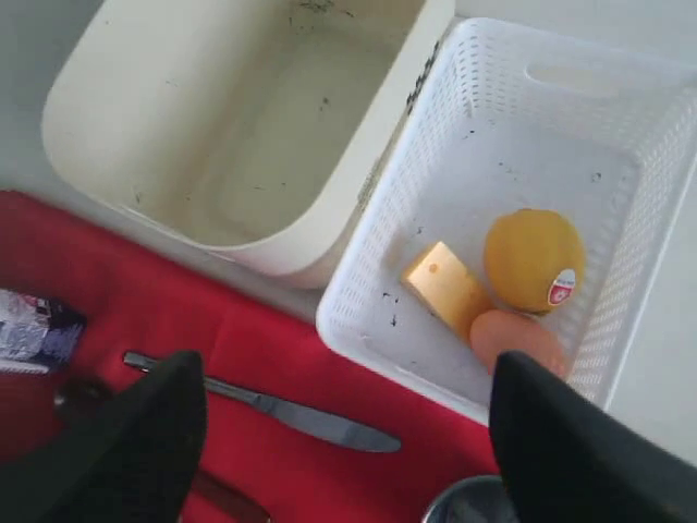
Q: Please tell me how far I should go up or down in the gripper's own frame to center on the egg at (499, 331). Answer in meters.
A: Down 0.09m
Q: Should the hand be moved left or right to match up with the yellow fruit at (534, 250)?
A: Right
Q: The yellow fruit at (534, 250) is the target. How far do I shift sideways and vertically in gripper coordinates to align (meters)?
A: Right 0.11m, then down 0.04m
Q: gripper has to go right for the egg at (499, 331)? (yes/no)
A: Yes
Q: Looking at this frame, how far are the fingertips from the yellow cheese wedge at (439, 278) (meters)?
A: 0.22m
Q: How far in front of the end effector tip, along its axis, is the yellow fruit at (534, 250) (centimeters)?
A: 18cm
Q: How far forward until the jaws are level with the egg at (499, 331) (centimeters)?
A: 18cm
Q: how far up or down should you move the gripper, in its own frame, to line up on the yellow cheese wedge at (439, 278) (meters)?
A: Down 0.07m
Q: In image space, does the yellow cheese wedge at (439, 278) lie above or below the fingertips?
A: Above
